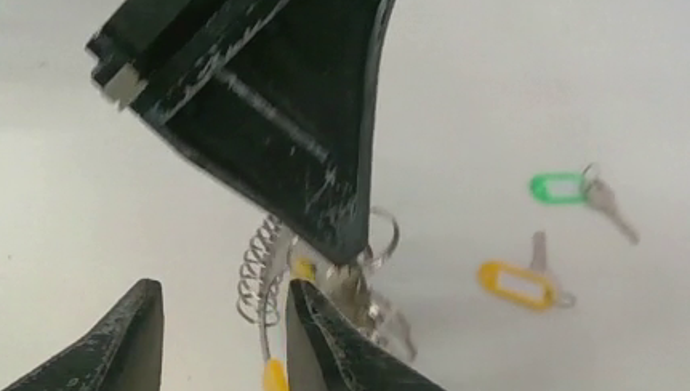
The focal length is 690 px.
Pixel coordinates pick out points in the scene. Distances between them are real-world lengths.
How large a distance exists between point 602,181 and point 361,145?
37.9 cm

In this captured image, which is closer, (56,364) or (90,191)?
(56,364)

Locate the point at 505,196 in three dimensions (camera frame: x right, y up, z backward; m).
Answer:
(0.106, -0.001, -0.495)

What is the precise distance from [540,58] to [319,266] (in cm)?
43.3

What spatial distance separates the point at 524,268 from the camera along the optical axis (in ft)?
1.522

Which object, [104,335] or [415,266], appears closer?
[104,335]

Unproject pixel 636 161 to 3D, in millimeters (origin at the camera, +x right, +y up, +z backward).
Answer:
(215, 25, -560)

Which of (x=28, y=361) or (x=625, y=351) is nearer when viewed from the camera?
(x=28, y=361)

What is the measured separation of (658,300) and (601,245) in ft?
0.159

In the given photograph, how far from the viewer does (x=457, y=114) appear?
0.529m

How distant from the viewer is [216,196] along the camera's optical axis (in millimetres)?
417

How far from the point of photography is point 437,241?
453 mm

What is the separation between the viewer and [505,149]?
521mm

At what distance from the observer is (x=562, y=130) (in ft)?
1.817

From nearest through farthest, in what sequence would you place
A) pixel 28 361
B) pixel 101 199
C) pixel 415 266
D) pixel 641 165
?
pixel 28 361 < pixel 101 199 < pixel 415 266 < pixel 641 165

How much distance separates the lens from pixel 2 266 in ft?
1.133

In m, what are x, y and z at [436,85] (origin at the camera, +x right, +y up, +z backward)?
(0.066, 0.082, -0.538)

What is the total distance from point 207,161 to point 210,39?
0.034m

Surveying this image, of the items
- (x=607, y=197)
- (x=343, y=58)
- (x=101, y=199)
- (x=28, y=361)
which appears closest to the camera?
(x=343, y=58)

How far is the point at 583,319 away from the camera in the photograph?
0.455 meters

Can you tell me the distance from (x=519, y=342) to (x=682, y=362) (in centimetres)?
11.1

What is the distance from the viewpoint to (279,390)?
359 mm

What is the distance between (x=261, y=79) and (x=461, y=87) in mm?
385
